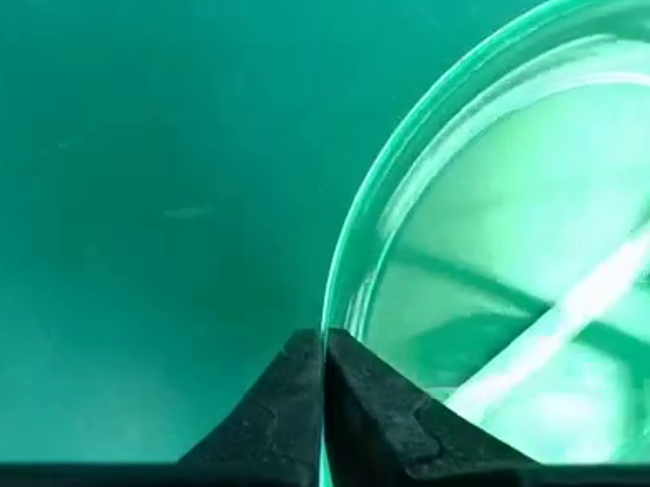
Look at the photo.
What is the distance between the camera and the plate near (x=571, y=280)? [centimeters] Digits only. 14.0
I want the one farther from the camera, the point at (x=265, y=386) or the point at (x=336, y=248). point at (x=336, y=248)
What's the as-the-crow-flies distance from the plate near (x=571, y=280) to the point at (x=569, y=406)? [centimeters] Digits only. 3.8
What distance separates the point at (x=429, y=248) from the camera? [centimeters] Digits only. 12.2
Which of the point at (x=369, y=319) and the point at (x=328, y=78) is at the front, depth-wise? point at (x=328, y=78)
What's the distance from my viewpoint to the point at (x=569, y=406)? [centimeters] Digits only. 15.2
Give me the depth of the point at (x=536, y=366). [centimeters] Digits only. 14.4
